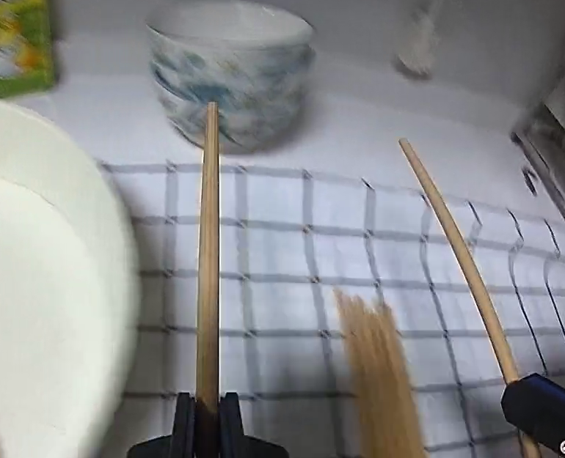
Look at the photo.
i need the depth for the white plate at (75, 184)
I need it in inches. 8.7 in.
The white brush at (420, 45) is how far from the white plate at (75, 184)? I need it in inches. roughly 14.2 in
Between the wooden chopstick at (208, 257) and the dark grid at (281, 257), what's the distance? I need it in inches. Best guess: 6.1 in.
Is the spot at (379, 394) located more distant from the camera compared to the white brush at (420, 45)? no
